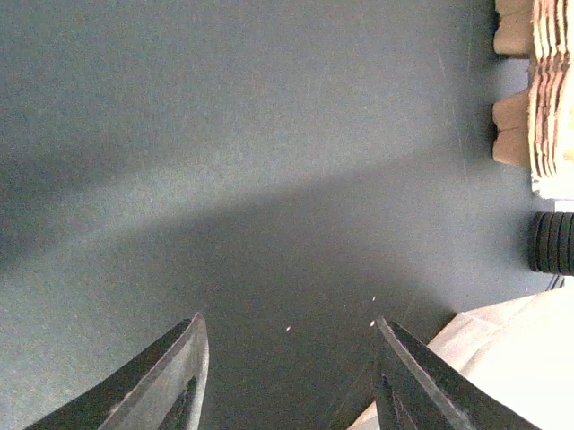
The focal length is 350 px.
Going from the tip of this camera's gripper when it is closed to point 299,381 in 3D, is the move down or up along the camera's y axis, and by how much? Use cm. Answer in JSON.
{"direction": "down", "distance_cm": 6.0}

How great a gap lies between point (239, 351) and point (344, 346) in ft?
0.27

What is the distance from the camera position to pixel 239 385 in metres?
0.17

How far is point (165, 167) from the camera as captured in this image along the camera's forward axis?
0.455ft

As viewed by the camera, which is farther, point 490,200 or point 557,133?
point 490,200

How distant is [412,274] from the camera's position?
0.899 ft

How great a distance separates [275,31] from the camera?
17.0cm

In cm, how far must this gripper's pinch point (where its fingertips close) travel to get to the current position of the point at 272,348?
9.5

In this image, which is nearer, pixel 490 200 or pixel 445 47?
pixel 445 47

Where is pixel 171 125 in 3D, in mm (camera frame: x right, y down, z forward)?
(-46, -36, 139)

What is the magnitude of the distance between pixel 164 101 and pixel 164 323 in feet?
0.29

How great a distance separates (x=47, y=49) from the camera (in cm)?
11.0

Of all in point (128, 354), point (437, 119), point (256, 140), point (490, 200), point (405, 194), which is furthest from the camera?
point (490, 200)

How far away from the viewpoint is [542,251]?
1.558 feet

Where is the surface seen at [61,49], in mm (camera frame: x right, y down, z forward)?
(-74, -54, 113)

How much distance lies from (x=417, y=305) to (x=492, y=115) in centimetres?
22.3

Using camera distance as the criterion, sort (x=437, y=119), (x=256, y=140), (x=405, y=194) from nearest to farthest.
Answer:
(x=256, y=140) → (x=405, y=194) → (x=437, y=119)

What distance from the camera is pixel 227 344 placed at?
0.16 metres

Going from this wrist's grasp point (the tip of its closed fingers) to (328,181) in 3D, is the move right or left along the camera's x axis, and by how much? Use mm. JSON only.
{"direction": "right", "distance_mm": 23}

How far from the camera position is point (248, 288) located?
6.70 inches

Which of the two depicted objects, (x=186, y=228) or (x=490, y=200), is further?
(x=490, y=200)

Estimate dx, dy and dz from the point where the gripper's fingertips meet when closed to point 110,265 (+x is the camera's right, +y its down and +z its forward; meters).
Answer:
(-0.065, -0.015, 0.032)

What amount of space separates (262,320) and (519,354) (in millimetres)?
166

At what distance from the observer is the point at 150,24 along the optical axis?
130 mm

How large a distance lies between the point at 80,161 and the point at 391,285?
21.1 centimetres

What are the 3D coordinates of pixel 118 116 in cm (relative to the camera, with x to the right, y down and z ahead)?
(-6.1, -3.6, 12.6)

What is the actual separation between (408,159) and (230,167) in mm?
154
